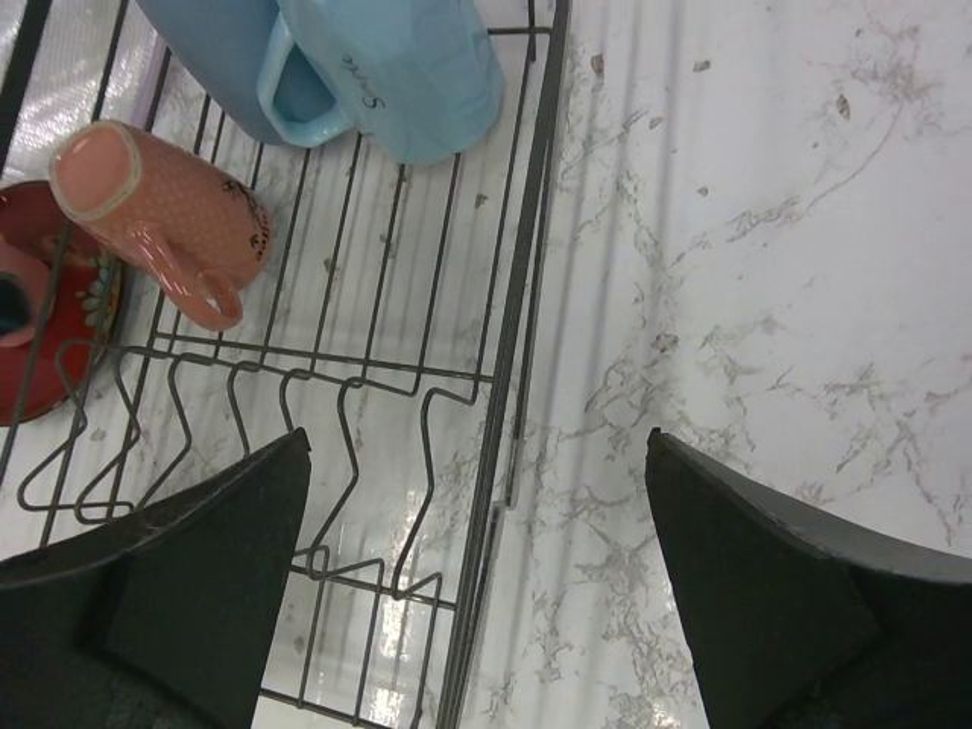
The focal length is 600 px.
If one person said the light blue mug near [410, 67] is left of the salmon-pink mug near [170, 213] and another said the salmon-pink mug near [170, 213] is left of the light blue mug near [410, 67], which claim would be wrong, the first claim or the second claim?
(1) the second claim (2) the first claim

(2)

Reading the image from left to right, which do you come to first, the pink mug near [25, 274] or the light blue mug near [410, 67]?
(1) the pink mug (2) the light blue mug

(1)

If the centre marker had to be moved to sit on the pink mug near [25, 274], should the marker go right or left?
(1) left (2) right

(1)

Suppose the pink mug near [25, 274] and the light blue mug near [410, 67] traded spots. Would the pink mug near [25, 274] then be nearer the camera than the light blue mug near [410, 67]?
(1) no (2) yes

(2)

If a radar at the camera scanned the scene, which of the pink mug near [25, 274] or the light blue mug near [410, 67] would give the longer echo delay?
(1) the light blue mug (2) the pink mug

(2)

